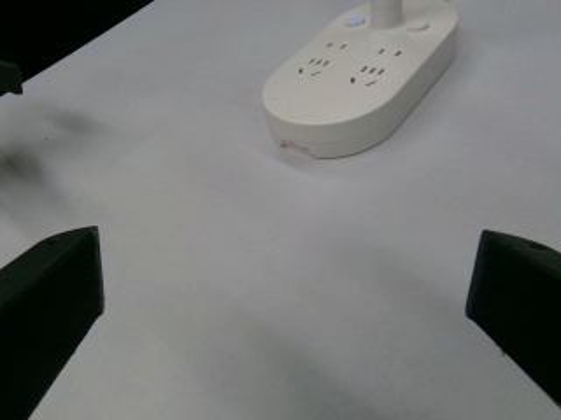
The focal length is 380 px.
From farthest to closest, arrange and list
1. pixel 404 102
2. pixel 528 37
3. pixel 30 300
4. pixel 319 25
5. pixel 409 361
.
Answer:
pixel 319 25 > pixel 528 37 > pixel 404 102 > pixel 409 361 > pixel 30 300

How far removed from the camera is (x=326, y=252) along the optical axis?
215mm

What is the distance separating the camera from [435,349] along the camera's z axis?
0.171 meters

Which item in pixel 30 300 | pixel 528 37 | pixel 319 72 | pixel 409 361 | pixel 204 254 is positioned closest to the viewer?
pixel 30 300

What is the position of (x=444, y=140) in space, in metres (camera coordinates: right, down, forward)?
(0.102, -0.044, 0.249)

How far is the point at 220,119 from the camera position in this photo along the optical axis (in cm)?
32.4

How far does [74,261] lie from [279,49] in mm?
349

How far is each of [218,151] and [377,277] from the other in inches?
6.27

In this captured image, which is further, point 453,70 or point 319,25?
point 319,25

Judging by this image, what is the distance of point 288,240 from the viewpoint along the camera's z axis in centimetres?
22.6

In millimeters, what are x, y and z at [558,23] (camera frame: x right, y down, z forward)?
(205, -139, 303)

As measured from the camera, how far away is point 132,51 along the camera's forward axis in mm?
473

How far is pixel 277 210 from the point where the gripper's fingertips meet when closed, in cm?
13.1

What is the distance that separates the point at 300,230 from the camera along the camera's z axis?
0.752ft

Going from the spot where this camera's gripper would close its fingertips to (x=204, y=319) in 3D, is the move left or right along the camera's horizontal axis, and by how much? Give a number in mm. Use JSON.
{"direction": "left", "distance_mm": 40}

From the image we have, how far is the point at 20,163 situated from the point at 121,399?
28.7 centimetres

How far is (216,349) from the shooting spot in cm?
19.2

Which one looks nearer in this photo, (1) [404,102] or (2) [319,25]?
(1) [404,102]

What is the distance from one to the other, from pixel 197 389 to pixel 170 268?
0.252 ft

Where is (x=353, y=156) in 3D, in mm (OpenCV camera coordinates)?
(47, -35, 259)

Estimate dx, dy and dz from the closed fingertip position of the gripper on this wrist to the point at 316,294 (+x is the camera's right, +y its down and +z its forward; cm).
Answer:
(2.0, 3.8, 8.7)

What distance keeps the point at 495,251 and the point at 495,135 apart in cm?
19.2

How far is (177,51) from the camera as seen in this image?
438mm

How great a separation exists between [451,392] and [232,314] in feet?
0.346

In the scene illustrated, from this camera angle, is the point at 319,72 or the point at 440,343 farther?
the point at 319,72

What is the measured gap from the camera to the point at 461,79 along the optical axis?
28.6 centimetres

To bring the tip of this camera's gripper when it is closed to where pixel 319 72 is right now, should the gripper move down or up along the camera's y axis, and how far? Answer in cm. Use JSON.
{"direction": "up", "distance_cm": 10.6}
